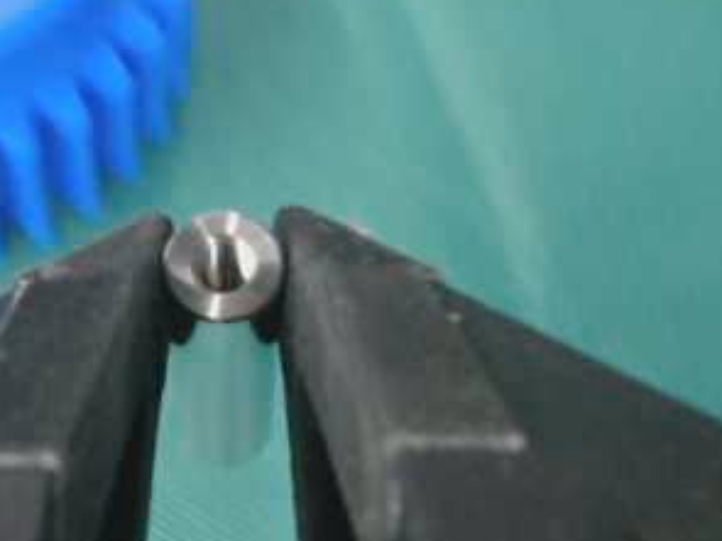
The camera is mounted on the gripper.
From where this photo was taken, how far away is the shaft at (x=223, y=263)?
roughly 15.4 centimeters
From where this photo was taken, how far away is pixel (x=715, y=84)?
roughly 25.3 centimeters
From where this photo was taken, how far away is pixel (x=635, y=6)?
roughly 26.0 centimeters
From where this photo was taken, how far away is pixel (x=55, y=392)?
roughly 9.9 centimeters
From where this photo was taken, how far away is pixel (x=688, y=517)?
roughly 8.5 centimeters
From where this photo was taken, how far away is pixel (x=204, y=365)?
roughly 15.8 centimeters
